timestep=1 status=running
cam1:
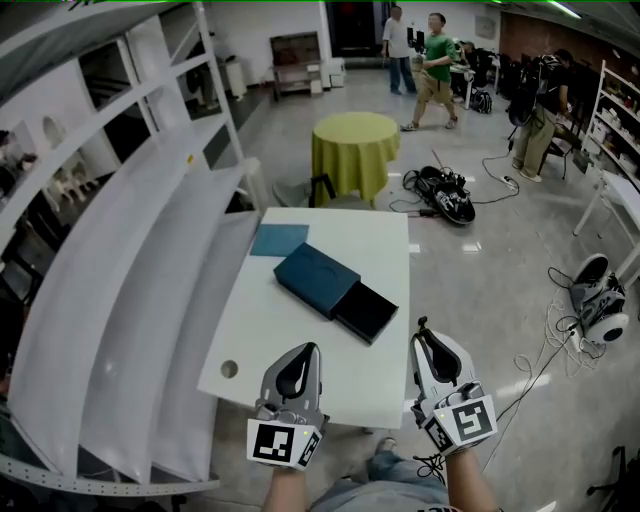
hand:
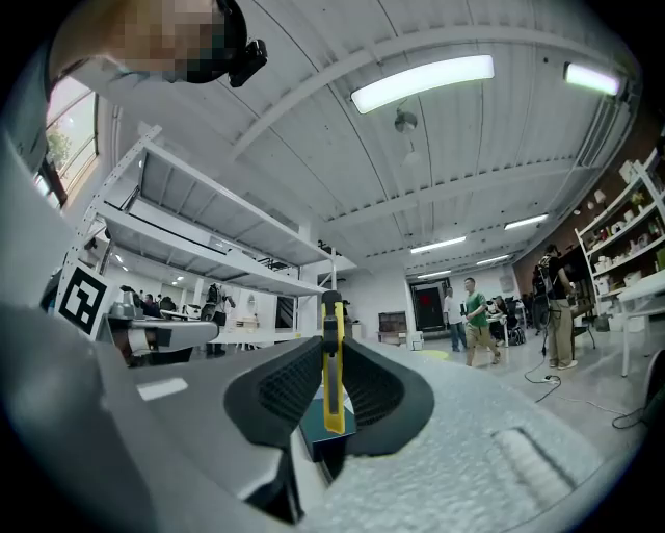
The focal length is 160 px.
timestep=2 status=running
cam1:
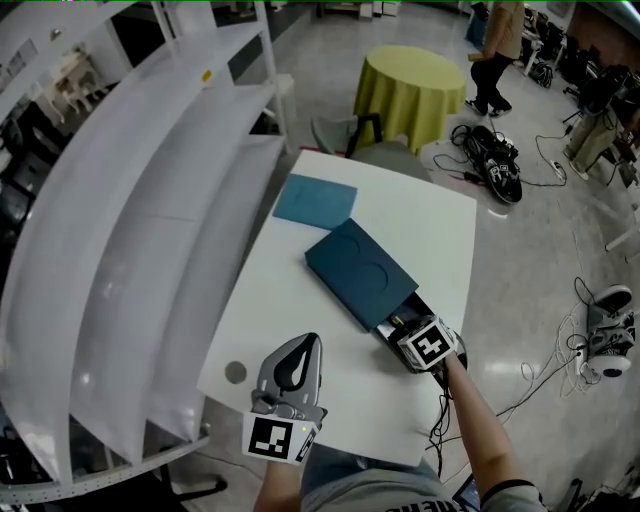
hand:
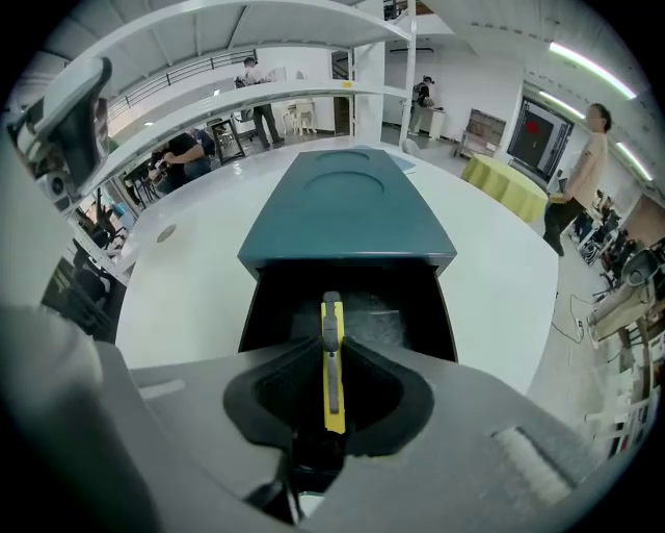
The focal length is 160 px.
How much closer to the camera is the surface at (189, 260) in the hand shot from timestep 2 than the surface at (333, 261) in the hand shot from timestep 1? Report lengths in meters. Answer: 1.67
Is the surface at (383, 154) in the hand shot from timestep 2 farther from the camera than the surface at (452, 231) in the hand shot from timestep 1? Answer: no
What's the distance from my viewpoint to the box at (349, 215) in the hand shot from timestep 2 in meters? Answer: 0.11
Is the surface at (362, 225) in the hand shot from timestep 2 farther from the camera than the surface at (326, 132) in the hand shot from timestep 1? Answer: no
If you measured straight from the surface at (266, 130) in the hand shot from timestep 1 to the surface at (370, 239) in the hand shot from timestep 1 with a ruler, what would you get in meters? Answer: 2.75
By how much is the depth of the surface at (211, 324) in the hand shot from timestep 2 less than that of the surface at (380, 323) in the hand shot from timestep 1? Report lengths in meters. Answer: 4.43
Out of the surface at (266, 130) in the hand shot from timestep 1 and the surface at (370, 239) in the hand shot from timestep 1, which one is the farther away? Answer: surface at (370, 239) in the hand shot from timestep 1
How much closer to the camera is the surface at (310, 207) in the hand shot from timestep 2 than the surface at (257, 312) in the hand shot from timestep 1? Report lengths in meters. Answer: 3.75
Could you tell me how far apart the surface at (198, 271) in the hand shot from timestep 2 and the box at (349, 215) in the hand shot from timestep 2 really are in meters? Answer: 0.21
